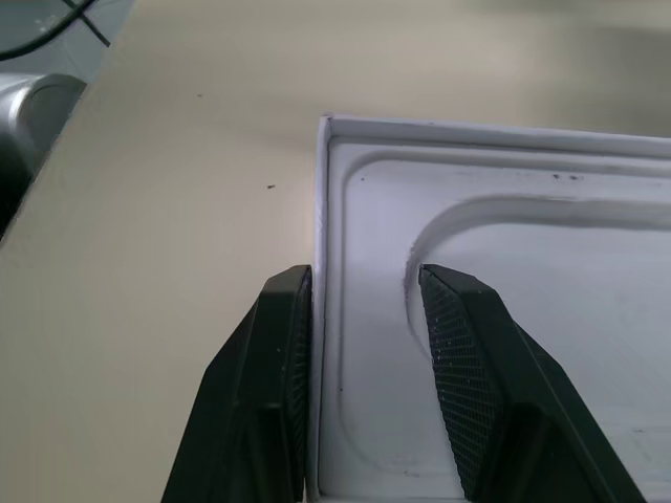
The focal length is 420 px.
Q1. Need depth of pixel <28, 108> from the camera. (Unit: millimeters) Answer in a sentence.
A1. The camera is separated from pixel <28, 108> by 241 mm.

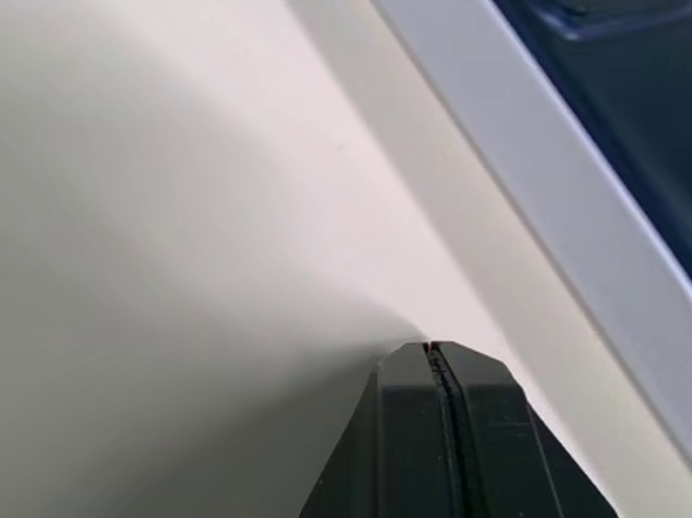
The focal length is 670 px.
Q2. Need depth of pixel <325, 498> from the camera. (Unit: millimeters) Answer in a sentence.
A2. The camera is separated from pixel <325, 498> by 63 mm.

